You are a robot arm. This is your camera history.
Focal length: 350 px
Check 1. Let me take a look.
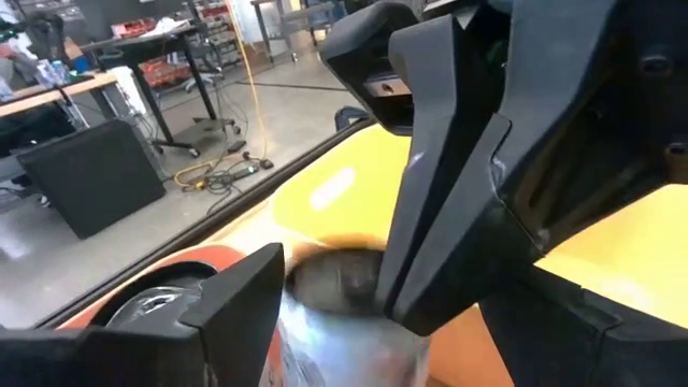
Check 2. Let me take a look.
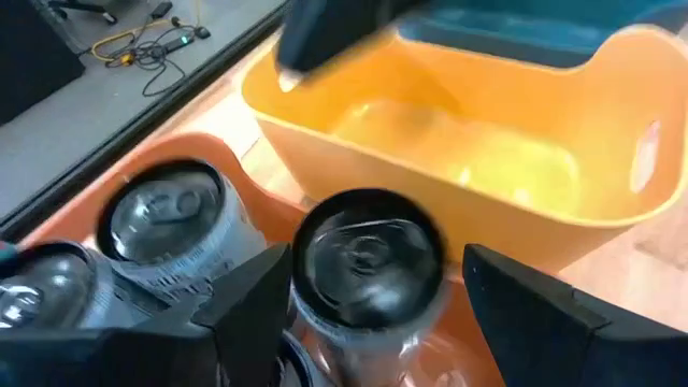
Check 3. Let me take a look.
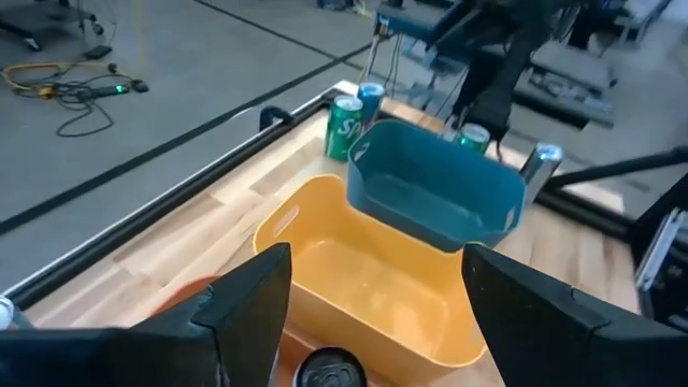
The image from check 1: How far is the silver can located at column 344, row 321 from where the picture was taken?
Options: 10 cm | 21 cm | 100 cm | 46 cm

10 cm

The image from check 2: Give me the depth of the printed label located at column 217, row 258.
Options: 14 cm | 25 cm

14 cm

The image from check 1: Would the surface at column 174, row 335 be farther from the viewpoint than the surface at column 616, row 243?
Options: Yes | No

No

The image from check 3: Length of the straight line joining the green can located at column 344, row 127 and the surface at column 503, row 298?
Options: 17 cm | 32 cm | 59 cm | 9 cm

59 cm

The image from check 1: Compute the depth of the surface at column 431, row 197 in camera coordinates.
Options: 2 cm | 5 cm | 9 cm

9 cm

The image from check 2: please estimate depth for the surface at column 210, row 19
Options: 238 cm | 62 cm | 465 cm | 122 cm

238 cm

